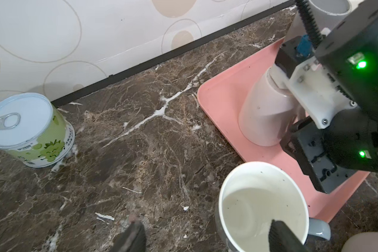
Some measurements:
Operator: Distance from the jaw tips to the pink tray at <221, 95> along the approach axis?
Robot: 28.0 cm
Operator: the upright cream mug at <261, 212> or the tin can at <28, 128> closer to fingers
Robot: the upright cream mug
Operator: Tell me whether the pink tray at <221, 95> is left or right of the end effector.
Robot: right
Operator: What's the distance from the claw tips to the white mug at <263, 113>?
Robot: 20.1 cm
